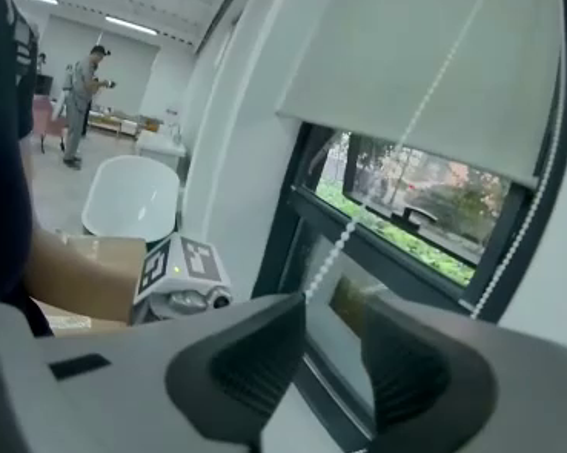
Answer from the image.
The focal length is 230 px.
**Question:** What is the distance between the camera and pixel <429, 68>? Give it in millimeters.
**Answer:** 373 millimeters.

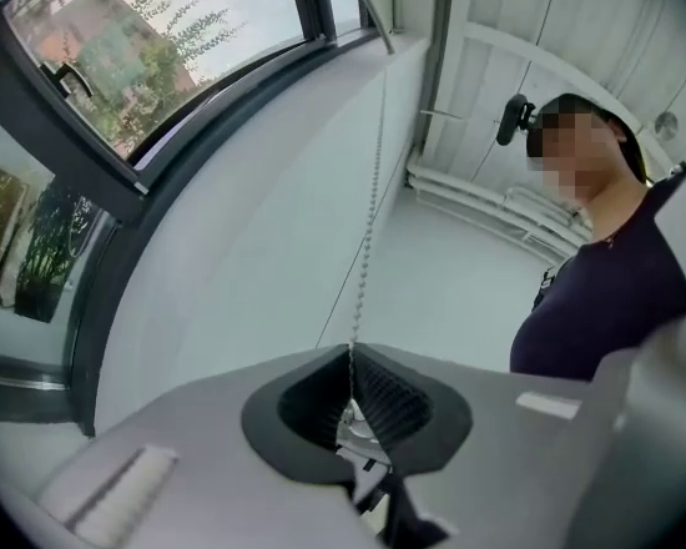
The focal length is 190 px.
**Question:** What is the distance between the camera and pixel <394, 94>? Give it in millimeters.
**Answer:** 528 millimeters.

